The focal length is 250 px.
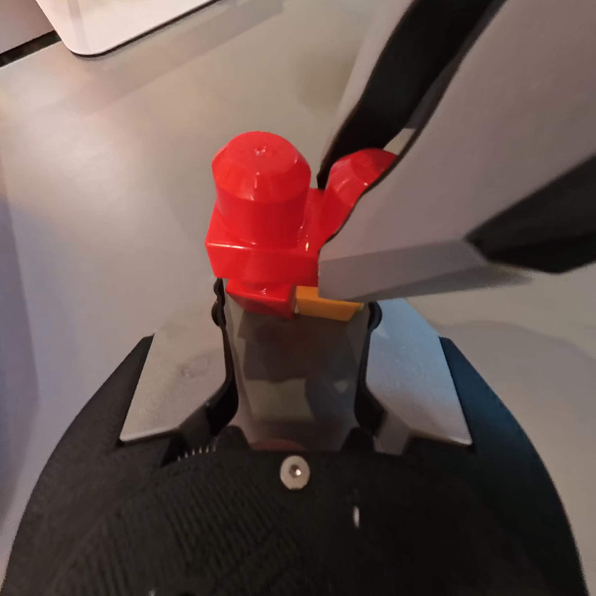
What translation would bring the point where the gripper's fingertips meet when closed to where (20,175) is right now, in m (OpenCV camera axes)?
(-0.216, -0.081, 0.043)

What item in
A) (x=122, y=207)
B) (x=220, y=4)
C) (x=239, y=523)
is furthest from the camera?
(x=220, y=4)

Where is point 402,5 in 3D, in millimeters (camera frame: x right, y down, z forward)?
(21, -59, 51)

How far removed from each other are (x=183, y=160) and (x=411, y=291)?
21.0 cm

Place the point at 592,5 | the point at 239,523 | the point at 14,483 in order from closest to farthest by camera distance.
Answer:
the point at 592,5
the point at 239,523
the point at 14,483

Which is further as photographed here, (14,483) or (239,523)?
(14,483)

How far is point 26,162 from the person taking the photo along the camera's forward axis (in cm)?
19.9

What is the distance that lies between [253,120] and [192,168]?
0.06m

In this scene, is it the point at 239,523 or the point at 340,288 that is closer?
the point at 239,523

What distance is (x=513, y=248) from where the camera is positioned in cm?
2.6

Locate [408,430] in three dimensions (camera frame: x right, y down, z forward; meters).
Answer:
(0.027, 0.032, 0.061)

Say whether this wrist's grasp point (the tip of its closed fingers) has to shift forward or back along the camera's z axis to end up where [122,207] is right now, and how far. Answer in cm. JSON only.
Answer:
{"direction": "forward", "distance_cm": 3.1}

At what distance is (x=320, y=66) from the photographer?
8.46 inches

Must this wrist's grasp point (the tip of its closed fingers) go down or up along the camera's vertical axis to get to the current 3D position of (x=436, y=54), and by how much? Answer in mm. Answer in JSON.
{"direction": "up", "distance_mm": 39}

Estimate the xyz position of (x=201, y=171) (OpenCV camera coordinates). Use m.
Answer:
(-0.073, -0.096, 0.190)

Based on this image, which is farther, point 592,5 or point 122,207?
point 122,207

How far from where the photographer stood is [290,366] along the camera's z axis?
14.7 centimetres

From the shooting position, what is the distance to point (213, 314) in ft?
0.33

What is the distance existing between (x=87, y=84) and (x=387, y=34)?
0.29m

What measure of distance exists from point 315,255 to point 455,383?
5.5 cm

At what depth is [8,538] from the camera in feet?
0.42

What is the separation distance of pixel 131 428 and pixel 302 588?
0.160 ft

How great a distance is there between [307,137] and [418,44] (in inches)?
6.21

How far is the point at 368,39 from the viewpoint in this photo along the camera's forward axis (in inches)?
2.45

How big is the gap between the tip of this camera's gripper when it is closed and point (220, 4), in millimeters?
297

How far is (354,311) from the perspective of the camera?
12.7cm

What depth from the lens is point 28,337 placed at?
15.8cm
